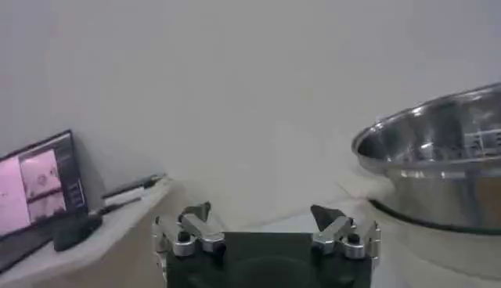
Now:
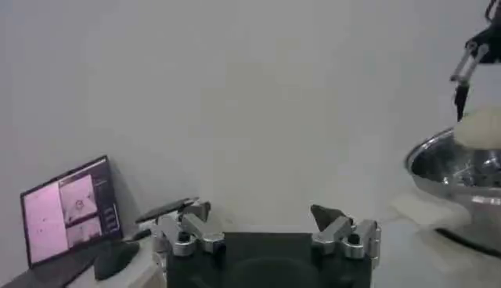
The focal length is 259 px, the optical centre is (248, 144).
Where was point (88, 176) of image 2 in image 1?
[51, 151]
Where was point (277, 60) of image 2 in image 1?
[246, 40]
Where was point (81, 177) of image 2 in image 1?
[43, 151]
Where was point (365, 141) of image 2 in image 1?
[327, 124]
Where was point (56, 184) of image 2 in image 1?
[16, 158]
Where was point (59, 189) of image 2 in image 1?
[20, 163]
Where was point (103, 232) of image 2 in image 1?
[68, 208]
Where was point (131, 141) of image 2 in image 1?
[96, 116]
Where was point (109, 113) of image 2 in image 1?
[73, 86]
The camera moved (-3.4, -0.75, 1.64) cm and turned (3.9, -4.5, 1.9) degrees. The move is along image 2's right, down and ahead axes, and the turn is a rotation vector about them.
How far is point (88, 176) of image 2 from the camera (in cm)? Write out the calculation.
Match in image 1: (51, 151)
Lens distortion: small
Without the rotation = (51, 151) rotated by (-3.9, 4.5, -1.9) degrees = (81, 174)
Parallax in x = 81 - 88 = -7 px, too small to triangulate
Depth ≈ 80.0 cm
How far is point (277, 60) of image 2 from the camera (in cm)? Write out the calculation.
Match in image 1: (246, 40)
Lens distortion: small
Without the rotation = (246, 40) rotated by (-3.9, 4.5, -1.9) degrees = (263, 60)
Parallax in x = 263 - 277 = -14 px
Pixels from centre = 263 - 248 = 15 px
Depth = (focal length * move right - pixels from centre * move ahead) / parallax = (259 * (-3.4) - 15 * 1.64) / (-14) = (-880.6 - 24.6) / (-14) = -905.2 / (-14) = 64.7 cm
